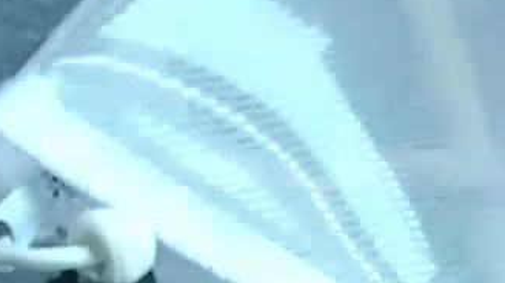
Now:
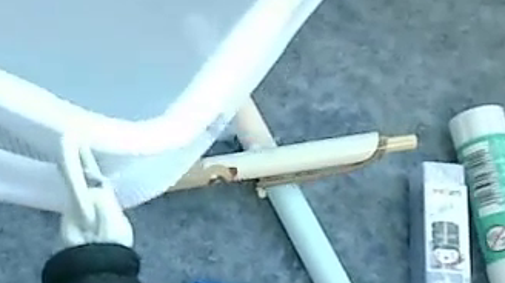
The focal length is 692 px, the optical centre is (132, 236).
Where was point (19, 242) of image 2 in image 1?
hidden
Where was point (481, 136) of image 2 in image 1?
out of view
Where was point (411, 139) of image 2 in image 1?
out of view
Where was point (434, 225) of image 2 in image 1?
out of view
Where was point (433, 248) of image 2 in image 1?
out of view
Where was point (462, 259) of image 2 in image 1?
out of view
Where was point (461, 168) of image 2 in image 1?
out of view
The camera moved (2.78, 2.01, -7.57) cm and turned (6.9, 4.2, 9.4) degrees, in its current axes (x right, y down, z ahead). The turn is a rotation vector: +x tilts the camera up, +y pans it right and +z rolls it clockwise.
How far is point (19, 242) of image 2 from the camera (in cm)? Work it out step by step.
In image 1: hidden, so can't triangulate
Depth ≈ 27.0 cm
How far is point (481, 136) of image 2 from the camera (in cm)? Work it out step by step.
In image 1: out of view, so can't triangulate
Depth ≈ 26.5 cm
